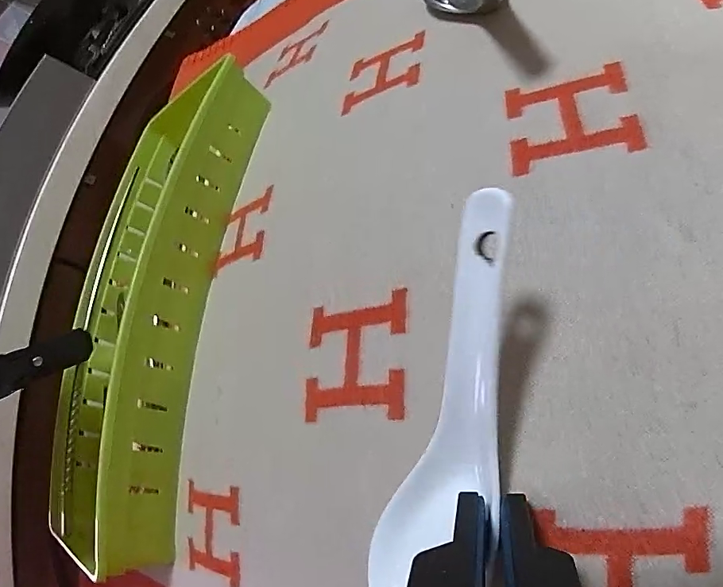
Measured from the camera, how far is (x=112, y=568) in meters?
0.185

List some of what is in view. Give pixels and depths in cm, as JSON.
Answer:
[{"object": "green tray", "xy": [164, 324], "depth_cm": 23.8}]

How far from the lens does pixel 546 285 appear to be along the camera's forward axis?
132 millimetres

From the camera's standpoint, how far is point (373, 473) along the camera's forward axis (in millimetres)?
148

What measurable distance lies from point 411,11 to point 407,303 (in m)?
0.186

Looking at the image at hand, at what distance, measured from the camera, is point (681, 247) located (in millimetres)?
110

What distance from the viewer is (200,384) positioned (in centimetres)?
23.6

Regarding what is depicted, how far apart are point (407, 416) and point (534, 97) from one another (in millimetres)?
122

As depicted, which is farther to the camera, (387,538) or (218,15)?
(218,15)

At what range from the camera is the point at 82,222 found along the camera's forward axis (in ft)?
1.531

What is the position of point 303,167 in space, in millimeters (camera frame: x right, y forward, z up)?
(-31, 242, 64)

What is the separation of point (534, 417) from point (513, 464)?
0.014 metres

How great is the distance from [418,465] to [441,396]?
22mm

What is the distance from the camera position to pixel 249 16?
0.496 m

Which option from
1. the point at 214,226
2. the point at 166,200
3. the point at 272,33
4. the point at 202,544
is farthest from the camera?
the point at 272,33

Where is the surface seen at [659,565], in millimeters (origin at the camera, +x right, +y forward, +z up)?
(67, 84, -61)

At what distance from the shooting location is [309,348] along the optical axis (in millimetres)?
187

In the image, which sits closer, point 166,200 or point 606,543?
point 606,543
